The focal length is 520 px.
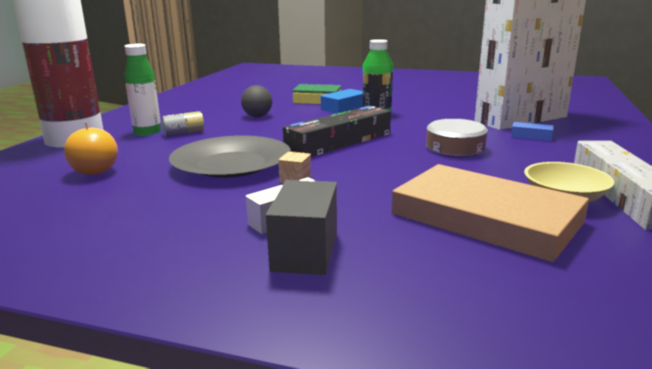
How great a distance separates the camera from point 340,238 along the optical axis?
51.6 cm

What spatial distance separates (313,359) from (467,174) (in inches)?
12.77

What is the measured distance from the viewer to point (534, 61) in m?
0.845

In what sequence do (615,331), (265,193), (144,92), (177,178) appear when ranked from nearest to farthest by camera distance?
(615,331)
(265,193)
(177,178)
(144,92)

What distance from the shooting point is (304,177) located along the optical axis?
65.2 cm

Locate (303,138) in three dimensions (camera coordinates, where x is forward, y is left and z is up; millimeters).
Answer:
(725, 31, 63)

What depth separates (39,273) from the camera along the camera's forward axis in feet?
1.521

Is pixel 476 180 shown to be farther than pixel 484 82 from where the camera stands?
No

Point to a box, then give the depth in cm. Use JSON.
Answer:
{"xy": [337, 131], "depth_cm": 76.4}

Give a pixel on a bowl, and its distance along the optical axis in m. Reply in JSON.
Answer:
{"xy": [570, 179], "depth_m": 0.624}

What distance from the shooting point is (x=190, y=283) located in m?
0.445

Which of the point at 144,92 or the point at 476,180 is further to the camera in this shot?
the point at 144,92

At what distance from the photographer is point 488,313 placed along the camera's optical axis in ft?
1.316

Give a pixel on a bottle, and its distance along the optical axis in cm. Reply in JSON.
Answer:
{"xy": [141, 91], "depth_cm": 83.0}

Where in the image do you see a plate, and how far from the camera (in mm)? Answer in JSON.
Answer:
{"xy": [228, 155], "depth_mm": 744}

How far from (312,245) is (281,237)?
2.8cm

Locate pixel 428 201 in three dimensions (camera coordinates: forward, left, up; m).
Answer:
(0.532, -0.104, -0.017)

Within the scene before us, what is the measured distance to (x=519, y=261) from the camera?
1.546 feet

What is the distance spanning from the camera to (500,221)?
0.489 m

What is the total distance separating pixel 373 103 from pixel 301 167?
338mm

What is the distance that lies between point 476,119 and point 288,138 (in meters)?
0.349
